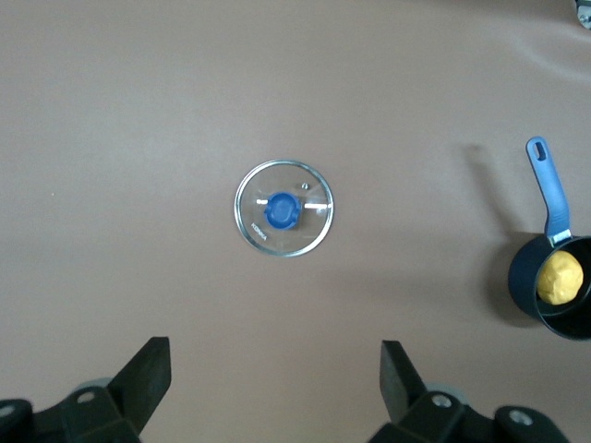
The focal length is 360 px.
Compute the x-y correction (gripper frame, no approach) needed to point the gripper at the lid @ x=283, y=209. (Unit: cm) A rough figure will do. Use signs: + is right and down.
-1, -5
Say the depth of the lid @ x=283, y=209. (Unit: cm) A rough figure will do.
57
